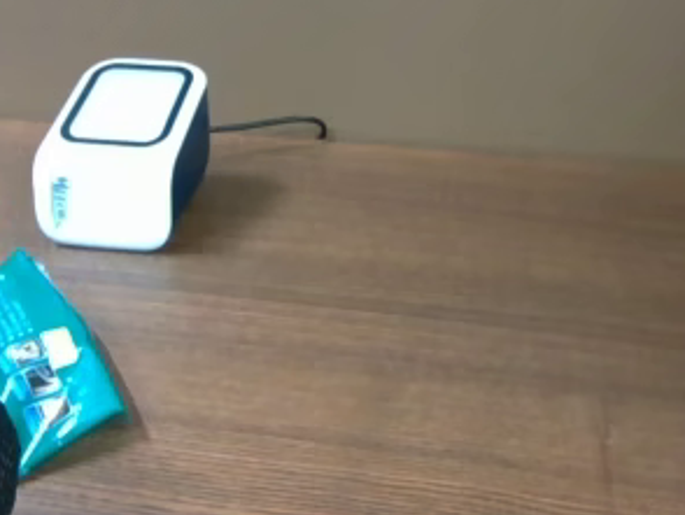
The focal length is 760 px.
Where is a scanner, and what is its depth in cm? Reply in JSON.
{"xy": [122, 157], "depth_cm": 46.1}
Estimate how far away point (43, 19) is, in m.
0.62
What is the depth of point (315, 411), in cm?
35.6
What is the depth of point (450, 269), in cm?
46.9
